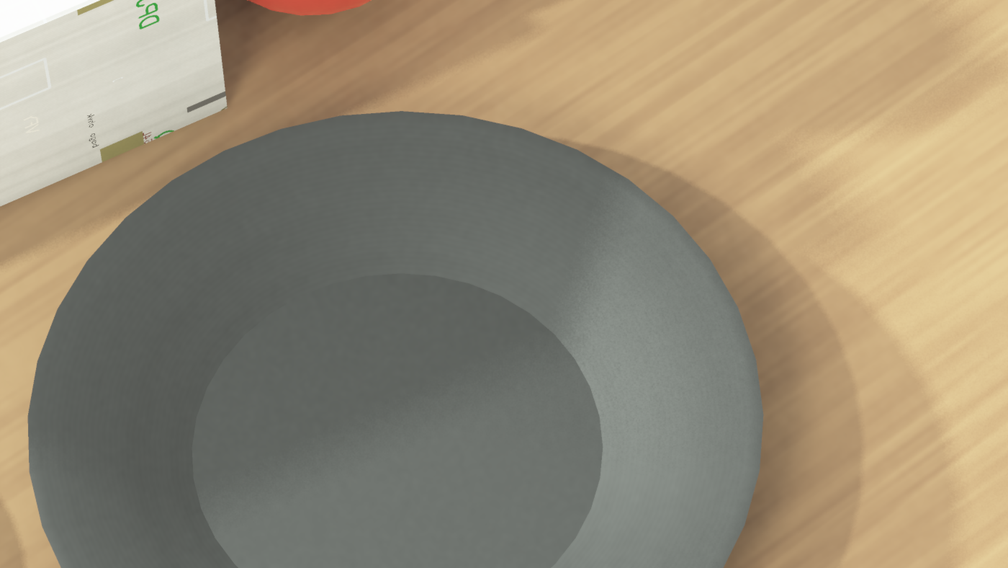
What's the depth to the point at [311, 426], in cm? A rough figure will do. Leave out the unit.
103

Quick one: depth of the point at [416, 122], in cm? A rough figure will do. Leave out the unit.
105

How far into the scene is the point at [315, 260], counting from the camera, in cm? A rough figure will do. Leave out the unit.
105

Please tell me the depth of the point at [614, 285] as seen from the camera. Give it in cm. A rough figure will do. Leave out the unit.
104

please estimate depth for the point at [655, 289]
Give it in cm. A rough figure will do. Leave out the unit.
103

